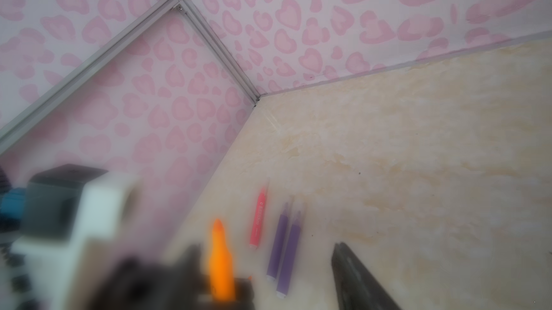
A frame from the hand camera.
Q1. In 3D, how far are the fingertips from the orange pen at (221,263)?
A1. The orange pen at (221,263) is 5.6 cm away.

